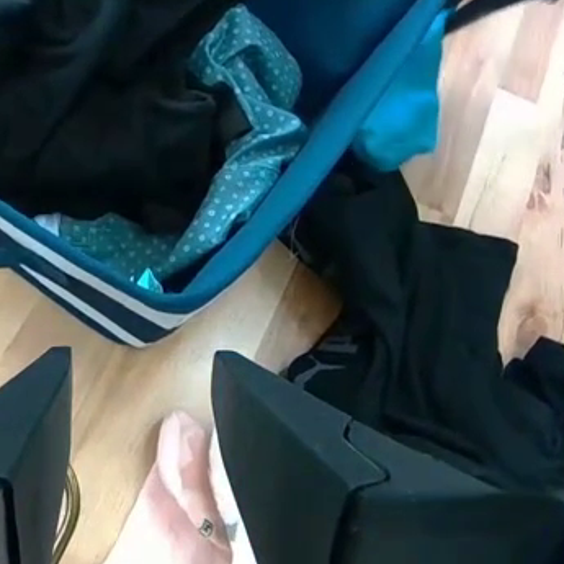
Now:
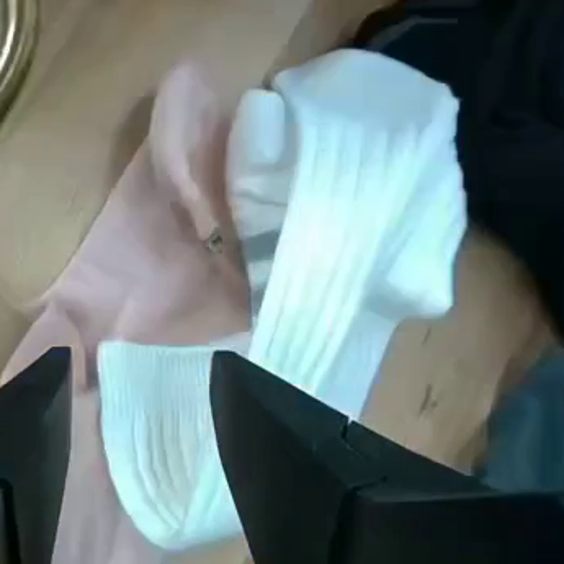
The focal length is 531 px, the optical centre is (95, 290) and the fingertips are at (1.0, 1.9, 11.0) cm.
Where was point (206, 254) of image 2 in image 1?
[203, 536]
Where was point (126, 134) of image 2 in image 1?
[147, 450]
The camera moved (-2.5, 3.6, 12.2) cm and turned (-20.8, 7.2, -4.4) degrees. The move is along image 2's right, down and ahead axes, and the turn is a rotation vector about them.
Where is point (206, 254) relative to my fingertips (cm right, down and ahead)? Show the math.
Same point in image 1: (203, 536)
Lens distortion: small
Corrected for the turn = (203, 536) rotated by (20.8, -7.2, 4.4) degrees = (118, 330)
Parallax in x = 118 - 206 = -88 px
Pixels from centre = 118 - 95 = 23 px
Depth = (focal length · move right - pixels from centre · move ahead) / parallax = (531 · (-2.5) - 23 · 12.2) / (-88) = (-1327.5 - 280.6) / (-88) = -1608.1 / (-88) = 18.3 cm
Right of the camera = (x - centre x) · depth / focal length = (206 - 95) · 18.3 / 531 = 3.8 cm
Down from the camera = (y - centre y) · depth / focal length = (254 - 290) · 18.3 / 531 = -1.2 cm
Offset = (right, down, depth) - fingertips = (3.8, -1.2, 18.3) - (1.0, 1.9, 11.0) = (2.8, -3.1, 7.3) cm
Between the fingers? no
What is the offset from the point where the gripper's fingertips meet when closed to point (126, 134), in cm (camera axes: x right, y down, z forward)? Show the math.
Same point in image 1: (147, 450)
Lens distortion: small
Corrected for the turn = (147, 450) rotated by (20.8, -7.2, 4.4) degrees = (74, 253)
Parallax in y = 253 - 134 = 119 px
Pixels from centre = 253 - 290 = -37 px
Depth = (focal length · move down - pixels from centre · move ahead) / parallax = (531 · 3.6 - (-37) · 12.2) / 119 = (1911.6 - (-451.4)) / 119 = 2363 / 119 = 19.9 cm
Right of the camera = (x - centre x) · depth / focal length = (126 - 95) · 19.9 / 531 = 1.2 cm
Down from the camera = (y - centre y) · depth / focal length = (134 - 290) · 19.9 / 531 = -5.8 cm
Offset = (right, down, depth) - fingertips = (1.2, -5.8, 19.9) - (1.0, 1.9, 11.0) = (0.2, -7.7, 8.9) cm
Between the fingers? no
